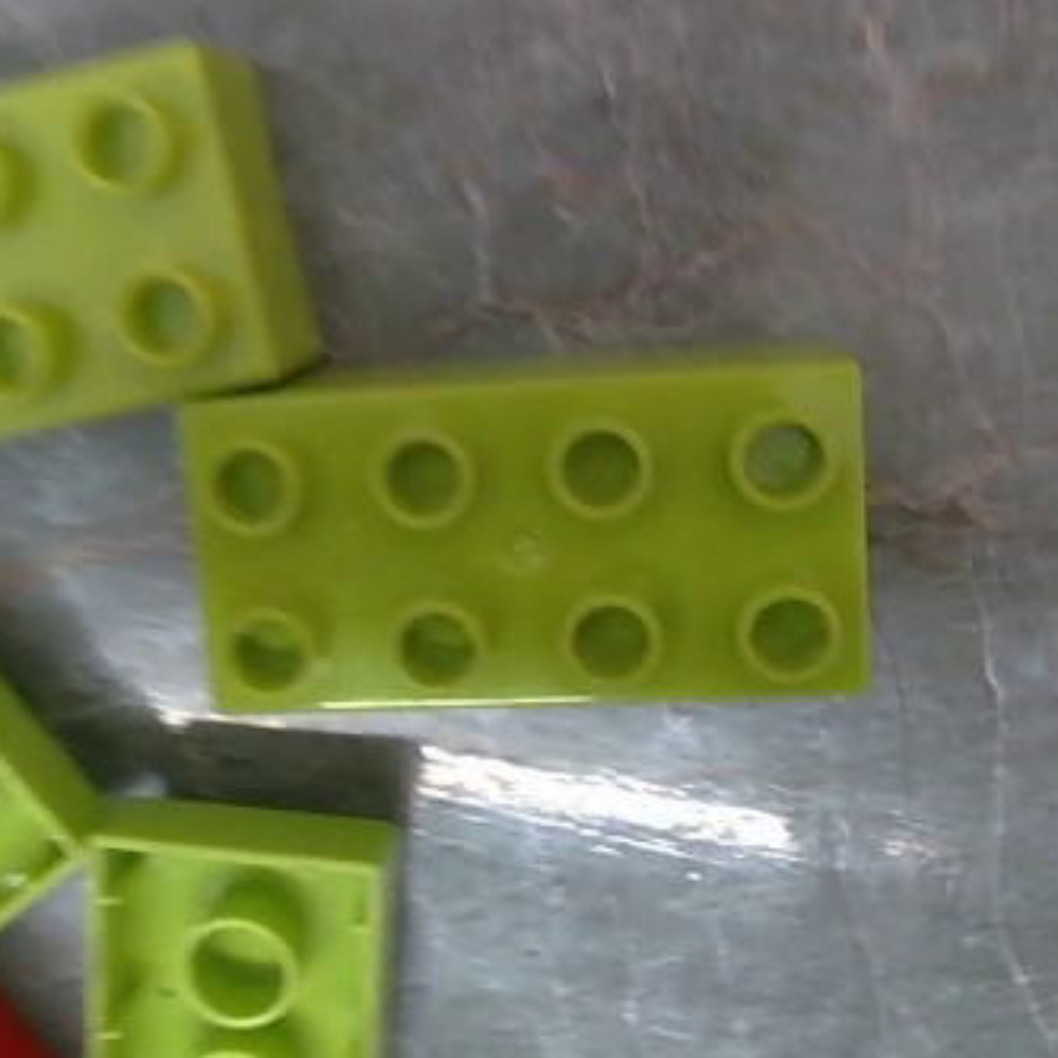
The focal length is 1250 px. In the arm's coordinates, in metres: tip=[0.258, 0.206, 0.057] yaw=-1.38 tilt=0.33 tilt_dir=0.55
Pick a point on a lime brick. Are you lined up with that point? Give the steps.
Lime brick: pixel (239, 951)
Where the gripper would land: (536, 735)
Gap right in the image: about -0.034 m
Gap up in the image: about -0.033 m
Image right, in the arm's axes = (cos(yaw), sin(yaw)) = (cos(-1.38), sin(-1.38)) = (0.190, -0.982)
Image up, in the arm's axes = (-sin(yaw), cos(yaw)) = (0.982, 0.190)
Move = gap right * image right + gap up * image up = -0.034 * (0.190, -0.982) + (-0.033) * (0.982, 0.190) = (-0.039, 0.027) m
New position = tip + move = (0.258, 0.206) + (-0.039, 0.027) = (0.219, 0.233) m
Distance to move = sqrt((-0.039)^2 + 0.027^2) = 0.047 m
Lined up (within 0.02 m)? 0.047 >= 0.02, so no
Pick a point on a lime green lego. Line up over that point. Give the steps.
Lime green lego: pixel (39, 252)
Where the gripper would land: (536, 735)
Gap right in the image: about -0.046 m
Gap up in the image: about 0.045 m
Image right, in the arm's axes = (cos(yaw), sin(yaw)) = (cos(-1.38), sin(-1.38)) = (0.190, -0.982)
Image up, in the arm's axes = (-sin(yaw), cos(yaw)) = (0.982, 0.190)
Move = gap right * image right + gap up * image up = -0.046 * (0.190, -0.982) + 0.045 * (0.982, 0.190) = (0.035, 0.054) m
New position = tip + move = (0.258, 0.206) + (0.035, 0.054) = (0.293, 0.260) m
Distance to move = sqrt(0.035^2 + 0.054^2) = 0.064 m
Already lined up (within 0.02 m)? 0.064 >= 0.02, so no
